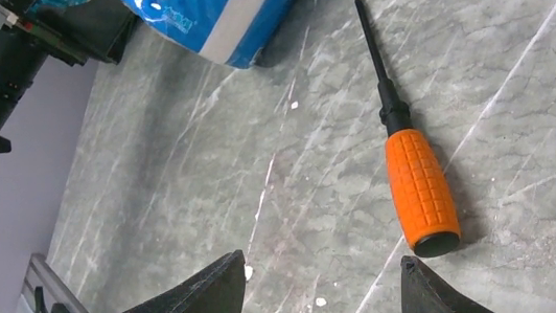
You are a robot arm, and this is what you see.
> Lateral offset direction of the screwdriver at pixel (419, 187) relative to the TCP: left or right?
Right.
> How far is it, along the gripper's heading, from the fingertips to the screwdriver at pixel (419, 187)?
5.9 cm.
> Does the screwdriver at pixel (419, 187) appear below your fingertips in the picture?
No.
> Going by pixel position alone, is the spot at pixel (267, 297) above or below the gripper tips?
Below.
